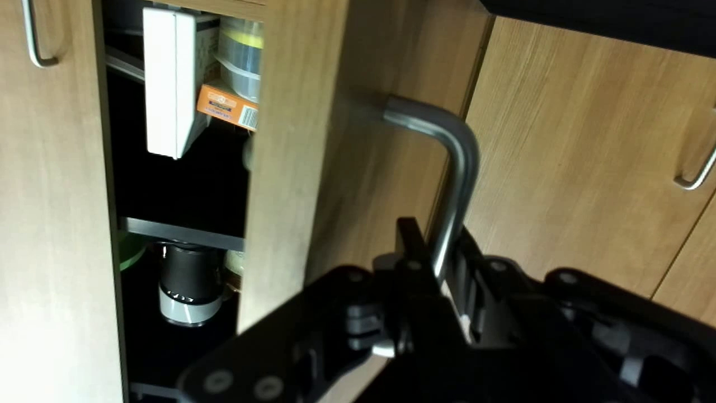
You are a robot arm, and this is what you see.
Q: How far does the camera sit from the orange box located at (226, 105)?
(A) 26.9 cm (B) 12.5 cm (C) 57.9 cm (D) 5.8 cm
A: C
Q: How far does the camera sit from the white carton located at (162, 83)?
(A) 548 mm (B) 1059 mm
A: A
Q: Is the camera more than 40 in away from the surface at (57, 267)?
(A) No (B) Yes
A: A
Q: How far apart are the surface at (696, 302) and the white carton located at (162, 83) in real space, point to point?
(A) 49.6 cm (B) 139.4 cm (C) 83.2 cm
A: C
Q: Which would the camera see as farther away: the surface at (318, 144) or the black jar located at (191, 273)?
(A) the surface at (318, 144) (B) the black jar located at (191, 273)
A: B
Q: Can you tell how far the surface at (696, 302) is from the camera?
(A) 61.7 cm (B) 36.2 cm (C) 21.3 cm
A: A
